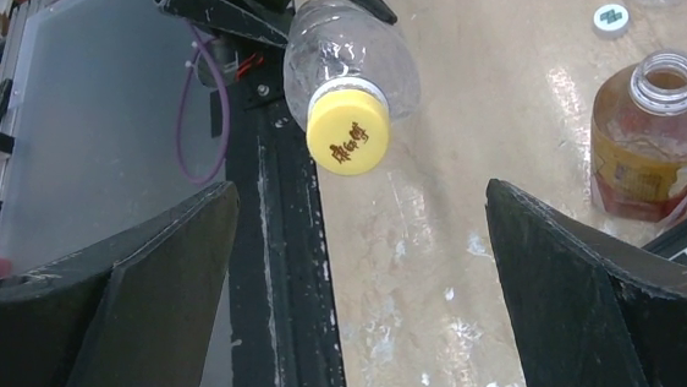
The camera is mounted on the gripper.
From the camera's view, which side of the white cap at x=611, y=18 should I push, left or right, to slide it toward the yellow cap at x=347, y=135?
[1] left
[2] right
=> [2] right
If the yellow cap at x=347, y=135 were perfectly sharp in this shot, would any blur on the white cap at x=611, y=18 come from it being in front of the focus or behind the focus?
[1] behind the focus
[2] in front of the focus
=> [1] behind the focus
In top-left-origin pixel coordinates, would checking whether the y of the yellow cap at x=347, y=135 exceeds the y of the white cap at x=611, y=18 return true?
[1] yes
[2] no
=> [1] yes
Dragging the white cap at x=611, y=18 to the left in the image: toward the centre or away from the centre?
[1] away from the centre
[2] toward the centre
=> [2] toward the centre
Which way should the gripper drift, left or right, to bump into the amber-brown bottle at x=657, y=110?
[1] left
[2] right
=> [2] right
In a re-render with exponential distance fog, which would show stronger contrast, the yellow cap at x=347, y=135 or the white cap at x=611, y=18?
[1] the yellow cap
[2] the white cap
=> [1] the yellow cap
